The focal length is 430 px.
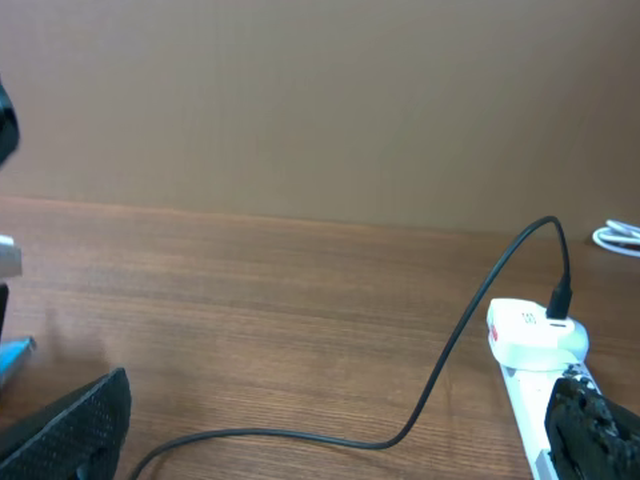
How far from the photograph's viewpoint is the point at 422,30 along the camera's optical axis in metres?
0.515

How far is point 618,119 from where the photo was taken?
0.529 m

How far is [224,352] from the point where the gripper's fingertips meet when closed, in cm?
30.3

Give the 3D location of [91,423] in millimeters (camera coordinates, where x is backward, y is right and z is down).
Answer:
(-82, -43, 34)

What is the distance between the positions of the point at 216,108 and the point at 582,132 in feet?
1.587

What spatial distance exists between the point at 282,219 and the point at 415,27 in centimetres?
31.0

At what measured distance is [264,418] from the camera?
0.315 meters

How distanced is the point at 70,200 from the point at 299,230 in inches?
14.51

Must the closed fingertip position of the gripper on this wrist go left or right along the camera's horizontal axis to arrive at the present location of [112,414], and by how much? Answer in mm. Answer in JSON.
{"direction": "left", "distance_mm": 46}

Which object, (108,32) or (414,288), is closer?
(414,288)

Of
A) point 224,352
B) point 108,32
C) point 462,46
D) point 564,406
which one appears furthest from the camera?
point 108,32

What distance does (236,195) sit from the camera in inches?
25.44

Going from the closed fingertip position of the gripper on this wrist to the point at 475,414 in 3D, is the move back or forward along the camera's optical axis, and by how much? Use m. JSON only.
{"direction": "forward", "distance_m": 0.226}

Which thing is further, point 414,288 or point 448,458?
point 414,288

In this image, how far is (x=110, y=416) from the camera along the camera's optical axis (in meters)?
0.089

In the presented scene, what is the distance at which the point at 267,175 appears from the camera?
2.053 ft

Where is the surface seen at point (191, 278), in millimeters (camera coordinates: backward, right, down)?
(-488, -142, 42)

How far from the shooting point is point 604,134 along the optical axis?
1.767 ft

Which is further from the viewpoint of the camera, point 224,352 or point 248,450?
point 224,352

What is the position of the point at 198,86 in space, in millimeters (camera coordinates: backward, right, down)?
(-582, -162, -205)

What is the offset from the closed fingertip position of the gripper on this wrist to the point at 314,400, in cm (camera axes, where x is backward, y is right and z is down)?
(-23.6, -0.8, 8.8)

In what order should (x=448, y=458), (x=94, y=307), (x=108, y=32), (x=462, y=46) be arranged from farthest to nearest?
(x=108, y=32), (x=462, y=46), (x=94, y=307), (x=448, y=458)

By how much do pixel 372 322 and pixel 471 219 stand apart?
27.7 centimetres

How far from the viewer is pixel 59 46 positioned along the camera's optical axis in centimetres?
58.3

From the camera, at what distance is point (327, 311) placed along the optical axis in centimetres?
43.7

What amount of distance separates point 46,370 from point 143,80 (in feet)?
1.296

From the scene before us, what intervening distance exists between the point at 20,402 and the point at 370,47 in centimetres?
50.1
